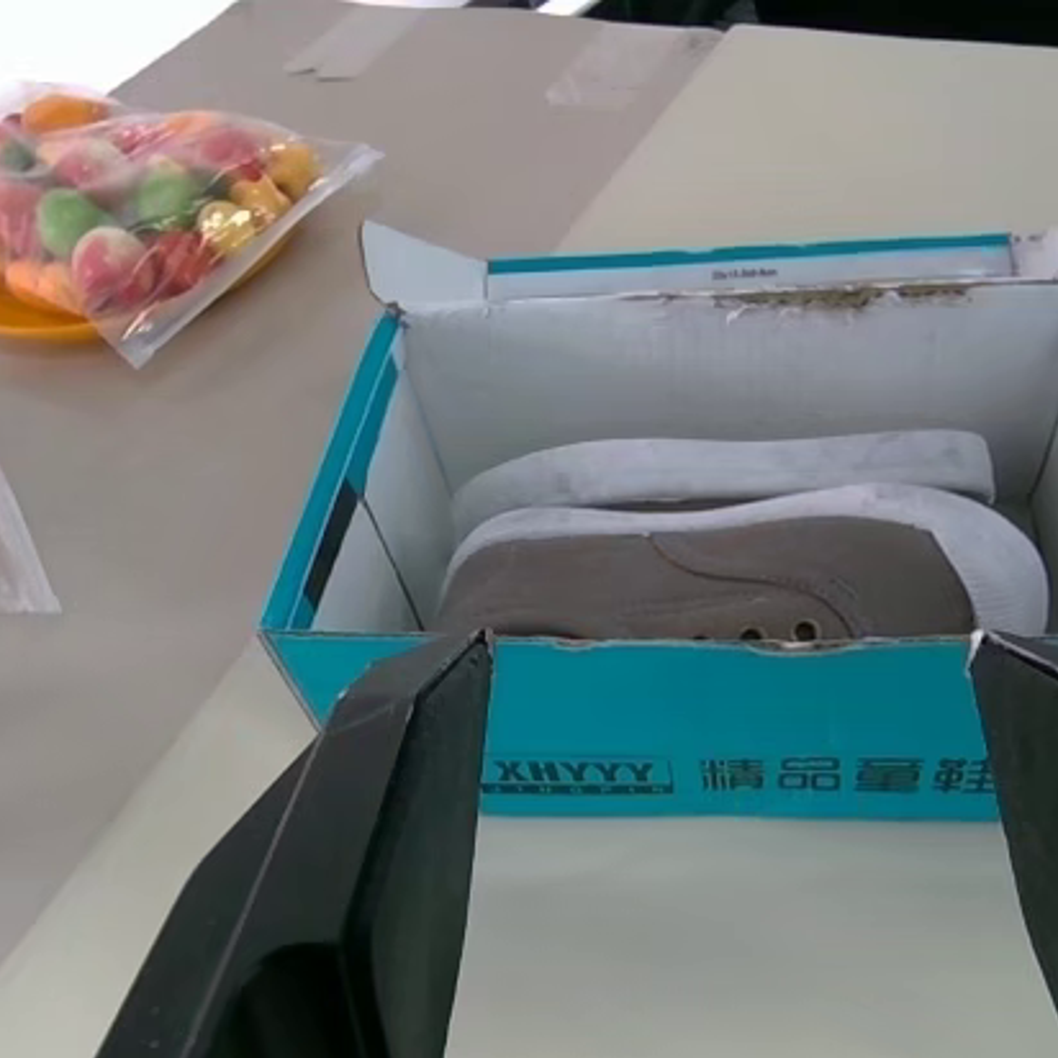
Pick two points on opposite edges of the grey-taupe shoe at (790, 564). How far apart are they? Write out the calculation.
Physical size ≈ 16.1 cm
Edges: (448, 577), (1039, 556)
Size in pixels = √((1039 - 448)² + (577 - 556)²) = 591 px
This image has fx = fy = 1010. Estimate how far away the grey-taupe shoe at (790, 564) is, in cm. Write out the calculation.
Distance from the camera = focal length · physical size / size in pixels = 1010 · 16.1 / 591 = 27.5 cm
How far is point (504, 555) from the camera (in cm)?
28.0
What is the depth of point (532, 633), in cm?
26.2
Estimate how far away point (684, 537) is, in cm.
27.3
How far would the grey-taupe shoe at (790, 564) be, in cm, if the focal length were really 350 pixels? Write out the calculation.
Distance from the camera = focal length · physical size / size in pixels = 350 · 16.1 / 591 = 9.5 cm
